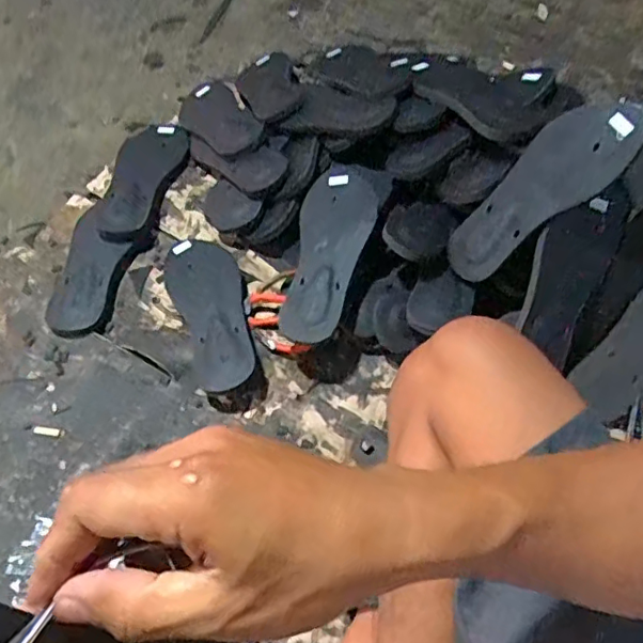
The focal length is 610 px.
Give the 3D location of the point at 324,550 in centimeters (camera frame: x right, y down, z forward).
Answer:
(0.1, 8.5, 22.5)

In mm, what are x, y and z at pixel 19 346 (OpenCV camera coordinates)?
(-366, 30, 739)

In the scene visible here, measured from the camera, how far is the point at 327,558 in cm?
22.5

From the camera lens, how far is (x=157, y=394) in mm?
713

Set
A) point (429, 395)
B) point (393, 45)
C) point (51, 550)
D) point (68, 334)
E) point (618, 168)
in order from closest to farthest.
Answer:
point (51, 550)
point (429, 395)
point (618, 168)
point (68, 334)
point (393, 45)

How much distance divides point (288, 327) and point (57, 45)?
781 millimetres

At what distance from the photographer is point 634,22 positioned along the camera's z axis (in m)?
1.340

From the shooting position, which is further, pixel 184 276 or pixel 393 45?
pixel 393 45

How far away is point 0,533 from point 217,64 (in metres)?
0.762

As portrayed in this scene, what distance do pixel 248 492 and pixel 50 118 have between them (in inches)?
36.57

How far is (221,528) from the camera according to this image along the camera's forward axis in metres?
0.212

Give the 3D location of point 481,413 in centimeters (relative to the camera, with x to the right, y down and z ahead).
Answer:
(12.3, 7.1, 47.1)

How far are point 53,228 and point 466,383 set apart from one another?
2.042 feet

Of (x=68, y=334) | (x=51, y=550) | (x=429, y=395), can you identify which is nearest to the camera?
(x=51, y=550)

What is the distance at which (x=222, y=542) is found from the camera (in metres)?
0.212

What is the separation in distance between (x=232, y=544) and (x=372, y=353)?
553mm

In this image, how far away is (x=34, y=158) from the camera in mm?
914

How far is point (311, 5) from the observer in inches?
45.78

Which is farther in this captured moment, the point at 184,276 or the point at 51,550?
the point at 184,276

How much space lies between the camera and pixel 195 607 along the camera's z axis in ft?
0.718

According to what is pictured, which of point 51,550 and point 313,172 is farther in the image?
point 313,172

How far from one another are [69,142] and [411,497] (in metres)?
0.867

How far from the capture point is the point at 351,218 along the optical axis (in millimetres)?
723
